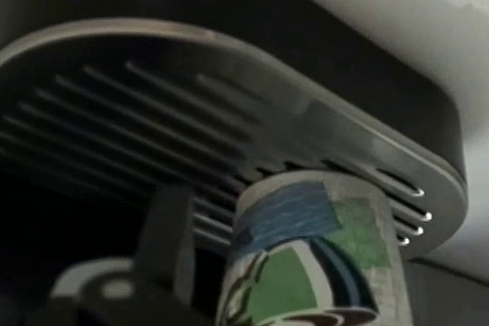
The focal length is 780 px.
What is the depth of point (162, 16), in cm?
22.1
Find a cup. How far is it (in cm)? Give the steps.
Location: (319, 280)
Endpoints: (218, 302), (404, 269)
Span in the image = sqrt((404 - 218)**2 + (302 - 269)**2) = 189 px
Physical span ~ 6.4 cm
Depth = focal length * physical span / span in the image = 780 * 6.4 / 189 = 26.4 cm
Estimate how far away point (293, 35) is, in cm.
24.4
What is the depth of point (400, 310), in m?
0.255
